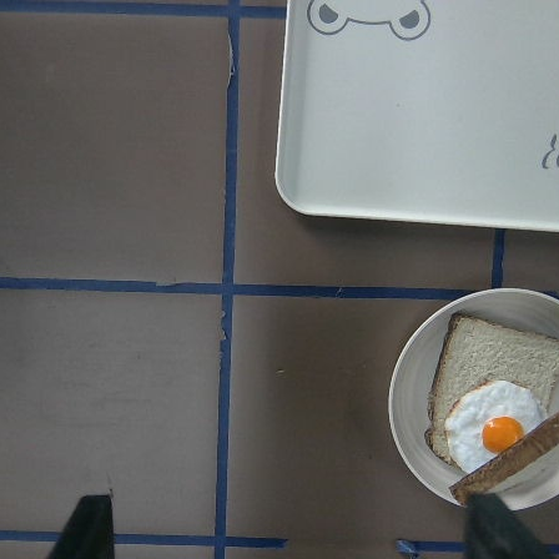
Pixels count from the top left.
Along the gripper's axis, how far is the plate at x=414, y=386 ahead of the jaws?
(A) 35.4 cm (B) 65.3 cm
A
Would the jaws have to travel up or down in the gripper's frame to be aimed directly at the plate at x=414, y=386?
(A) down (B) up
A
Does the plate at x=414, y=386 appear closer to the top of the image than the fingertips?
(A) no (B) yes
B
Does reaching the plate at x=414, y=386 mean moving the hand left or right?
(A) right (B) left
A
